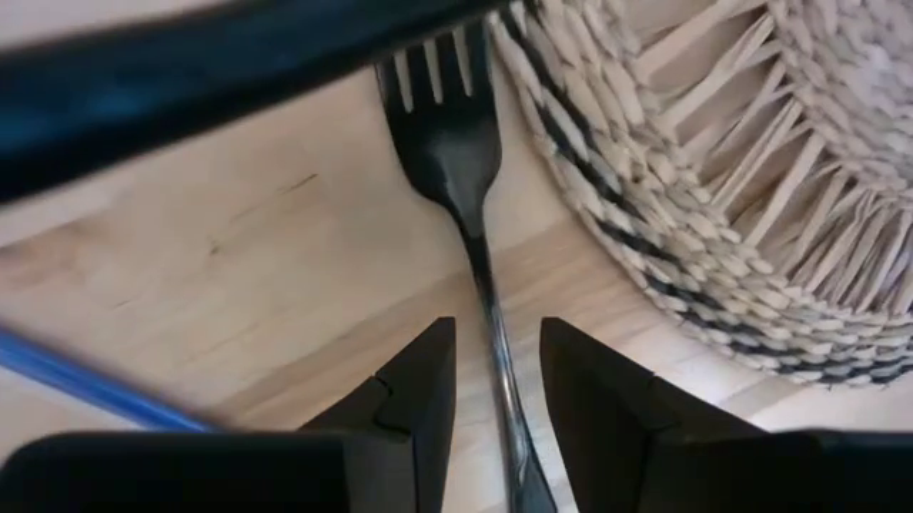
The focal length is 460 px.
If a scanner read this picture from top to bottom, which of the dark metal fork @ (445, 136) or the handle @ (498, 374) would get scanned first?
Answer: the dark metal fork
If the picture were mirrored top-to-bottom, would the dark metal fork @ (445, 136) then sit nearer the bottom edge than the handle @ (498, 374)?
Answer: yes
